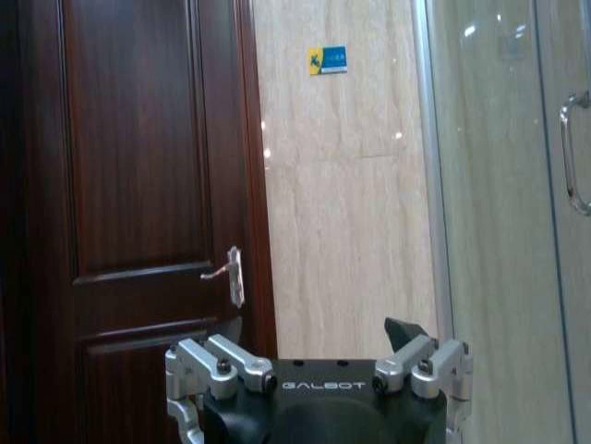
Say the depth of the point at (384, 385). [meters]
roughly 0.118 m
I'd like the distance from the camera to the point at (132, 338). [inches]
roughly 35.7 in
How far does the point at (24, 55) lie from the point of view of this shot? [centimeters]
roughly 88.7 cm
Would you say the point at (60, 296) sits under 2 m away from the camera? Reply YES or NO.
YES
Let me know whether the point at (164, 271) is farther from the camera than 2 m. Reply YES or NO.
NO
